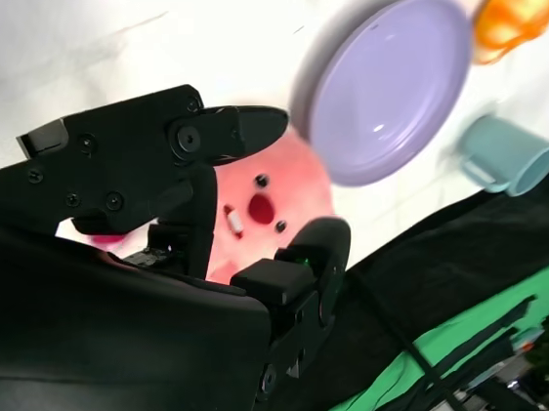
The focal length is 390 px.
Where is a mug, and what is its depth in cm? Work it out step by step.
Location: (508, 157)
Edge pixels: (459, 136), (542, 178)
Size in the image = sqrt((542 - 459)^2 + (178 - 136)^2) = 93 px
True size: about 11.8 cm
Depth = focal length * true size / size in the image = 390 * 11.8 / 93 = 49.5 cm
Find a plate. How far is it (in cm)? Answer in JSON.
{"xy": [385, 88], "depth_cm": 38.7}
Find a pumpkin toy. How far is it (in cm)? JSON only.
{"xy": [517, 11], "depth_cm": 36.2}
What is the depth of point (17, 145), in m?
0.254
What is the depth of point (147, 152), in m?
0.081
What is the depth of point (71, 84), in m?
0.247
